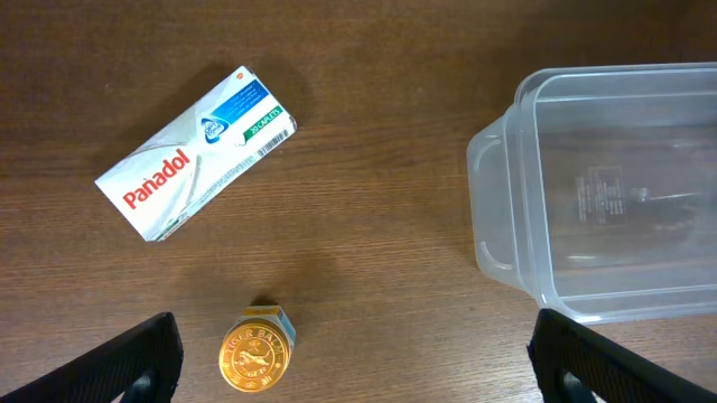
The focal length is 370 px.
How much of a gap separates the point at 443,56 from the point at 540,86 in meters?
0.122

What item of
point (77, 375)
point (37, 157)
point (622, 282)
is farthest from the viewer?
point (622, 282)

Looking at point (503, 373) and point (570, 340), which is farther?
point (503, 373)

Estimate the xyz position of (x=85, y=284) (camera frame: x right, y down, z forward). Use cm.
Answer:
(-18.6, 5.6, 24.4)

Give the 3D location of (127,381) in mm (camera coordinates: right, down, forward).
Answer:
(-48, 37, 74)

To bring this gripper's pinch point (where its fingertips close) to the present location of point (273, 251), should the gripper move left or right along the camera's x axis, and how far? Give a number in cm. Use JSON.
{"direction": "left", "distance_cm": 6.1}

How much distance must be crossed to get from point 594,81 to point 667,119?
163mm

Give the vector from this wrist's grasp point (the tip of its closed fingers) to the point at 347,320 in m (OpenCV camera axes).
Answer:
(-0.008, 0.052, 0.168)

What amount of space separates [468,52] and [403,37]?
0.177 feet

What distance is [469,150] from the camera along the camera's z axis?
28.4cm

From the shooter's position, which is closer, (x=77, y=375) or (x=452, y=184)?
(x=77, y=375)

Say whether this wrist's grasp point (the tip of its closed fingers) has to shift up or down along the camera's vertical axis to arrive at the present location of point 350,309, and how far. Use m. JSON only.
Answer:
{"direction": "down", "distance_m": 0.044}

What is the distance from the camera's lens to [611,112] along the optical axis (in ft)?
0.931

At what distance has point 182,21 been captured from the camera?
265 millimetres

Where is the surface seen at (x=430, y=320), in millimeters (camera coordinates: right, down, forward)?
(53, 88, 271)

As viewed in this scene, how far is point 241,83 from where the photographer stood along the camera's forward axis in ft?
0.775

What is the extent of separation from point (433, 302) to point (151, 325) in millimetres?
219

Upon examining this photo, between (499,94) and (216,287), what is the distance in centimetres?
26.0

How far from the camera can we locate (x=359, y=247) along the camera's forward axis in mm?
268

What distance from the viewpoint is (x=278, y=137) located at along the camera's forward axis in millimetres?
249

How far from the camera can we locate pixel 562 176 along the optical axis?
0.292 m

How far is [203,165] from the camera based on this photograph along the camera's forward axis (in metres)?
0.231

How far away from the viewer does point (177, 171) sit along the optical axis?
22.8 cm

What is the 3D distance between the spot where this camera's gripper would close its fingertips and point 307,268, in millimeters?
172

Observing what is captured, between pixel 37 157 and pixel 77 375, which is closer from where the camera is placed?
pixel 77 375

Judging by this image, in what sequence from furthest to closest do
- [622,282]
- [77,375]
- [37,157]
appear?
[622,282] > [37,157] > [77,375]

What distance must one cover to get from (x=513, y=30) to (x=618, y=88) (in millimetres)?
109
